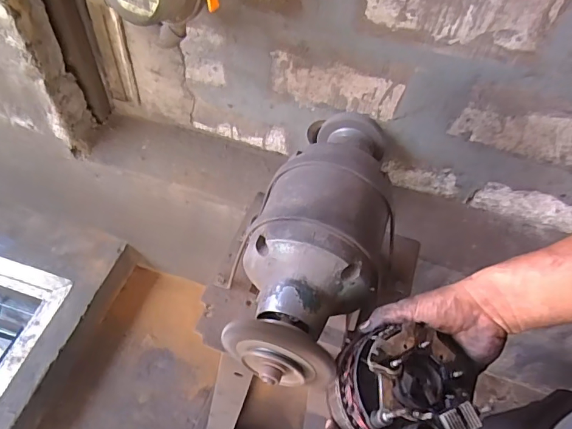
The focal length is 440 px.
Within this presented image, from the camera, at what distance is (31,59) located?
37.12 inches

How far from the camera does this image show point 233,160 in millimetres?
1171

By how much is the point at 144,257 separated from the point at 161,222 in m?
0.249

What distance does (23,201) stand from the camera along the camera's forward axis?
1.436 metres

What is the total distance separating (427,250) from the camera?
1.075 metres

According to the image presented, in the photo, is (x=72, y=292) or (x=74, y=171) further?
(x=72, y=292)

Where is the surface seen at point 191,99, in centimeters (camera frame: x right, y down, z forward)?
(-24.9, -29.9, 114.3)

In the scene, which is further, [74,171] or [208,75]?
[74,171]

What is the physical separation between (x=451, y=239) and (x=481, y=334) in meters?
0.673

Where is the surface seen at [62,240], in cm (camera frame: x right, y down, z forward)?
(-72.8, 8.7, 139.9)

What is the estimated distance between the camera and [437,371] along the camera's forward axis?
446mm

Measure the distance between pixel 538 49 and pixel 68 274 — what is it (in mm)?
1357

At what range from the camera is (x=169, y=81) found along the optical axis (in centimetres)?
109.8

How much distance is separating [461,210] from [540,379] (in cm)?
64.4

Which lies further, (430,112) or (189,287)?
(189,287)

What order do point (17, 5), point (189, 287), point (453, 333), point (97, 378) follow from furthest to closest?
point (189, 287) → point (97, 378) → point (17, 5) → point (453, 333)

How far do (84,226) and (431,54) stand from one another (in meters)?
1.139

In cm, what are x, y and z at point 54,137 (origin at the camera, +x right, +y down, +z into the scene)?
(-60.3, -19.9, 112.3)

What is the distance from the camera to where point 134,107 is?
118.5cm

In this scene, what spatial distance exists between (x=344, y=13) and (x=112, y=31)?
21.57 inches

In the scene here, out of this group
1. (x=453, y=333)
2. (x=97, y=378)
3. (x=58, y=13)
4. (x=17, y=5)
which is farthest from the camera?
(x=97, y=378)

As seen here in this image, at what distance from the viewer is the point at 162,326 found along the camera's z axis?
140.6 centimetres

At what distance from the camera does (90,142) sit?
3.843ft
